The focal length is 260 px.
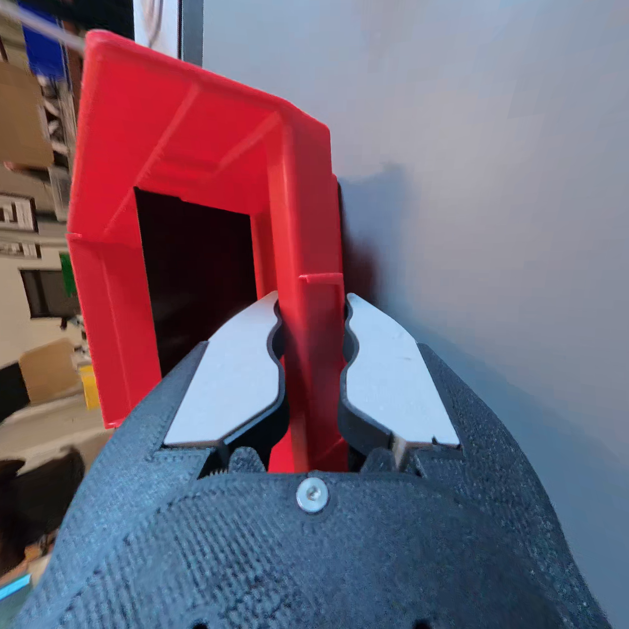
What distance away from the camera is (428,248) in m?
0.12

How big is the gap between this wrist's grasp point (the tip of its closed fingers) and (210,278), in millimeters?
75

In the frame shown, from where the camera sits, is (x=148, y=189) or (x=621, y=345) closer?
(x=621, y=345)

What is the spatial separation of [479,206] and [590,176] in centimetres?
2.9

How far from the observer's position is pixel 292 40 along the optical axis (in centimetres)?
15.4

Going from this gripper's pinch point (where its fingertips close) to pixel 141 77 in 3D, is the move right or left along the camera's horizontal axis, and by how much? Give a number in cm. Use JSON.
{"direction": "left", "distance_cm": 5.1}

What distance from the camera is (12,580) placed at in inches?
137.73

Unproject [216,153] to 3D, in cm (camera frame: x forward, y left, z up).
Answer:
(11.2, 4.2, 6.9)

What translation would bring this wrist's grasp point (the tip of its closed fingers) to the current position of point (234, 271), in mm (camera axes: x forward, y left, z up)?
(39, 55, 21)

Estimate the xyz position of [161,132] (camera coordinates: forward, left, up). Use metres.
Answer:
(0.101, 0.059, 0.070)

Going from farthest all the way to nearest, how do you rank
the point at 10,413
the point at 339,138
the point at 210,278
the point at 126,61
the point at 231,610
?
the point at 10,413
the point at 210,278
the point at 339,138
the point at 126,61
the point at 231,610

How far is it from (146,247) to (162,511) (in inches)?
5.57

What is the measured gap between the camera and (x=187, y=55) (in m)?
0.25

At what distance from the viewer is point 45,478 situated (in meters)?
1.53

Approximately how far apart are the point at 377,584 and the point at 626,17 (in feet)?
0.47

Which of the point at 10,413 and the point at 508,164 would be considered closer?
the point at 508,164

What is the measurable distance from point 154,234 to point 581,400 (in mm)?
202

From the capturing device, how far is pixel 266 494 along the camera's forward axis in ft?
0.16

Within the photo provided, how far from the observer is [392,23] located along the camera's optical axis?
11.2 cm

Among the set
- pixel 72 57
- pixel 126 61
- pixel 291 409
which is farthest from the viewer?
pixel 72 57

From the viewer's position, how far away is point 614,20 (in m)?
0.07

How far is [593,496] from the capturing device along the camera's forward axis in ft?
0.28

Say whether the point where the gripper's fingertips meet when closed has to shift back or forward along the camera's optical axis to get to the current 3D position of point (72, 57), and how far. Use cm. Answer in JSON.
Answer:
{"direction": "forward", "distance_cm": 81.0}

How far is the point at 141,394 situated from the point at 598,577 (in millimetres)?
380

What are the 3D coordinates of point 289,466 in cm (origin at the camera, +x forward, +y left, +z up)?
(13.1, 1.2, -7.6)

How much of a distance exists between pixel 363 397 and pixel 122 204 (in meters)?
0.20

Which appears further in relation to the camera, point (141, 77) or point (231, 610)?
point (141, 77)
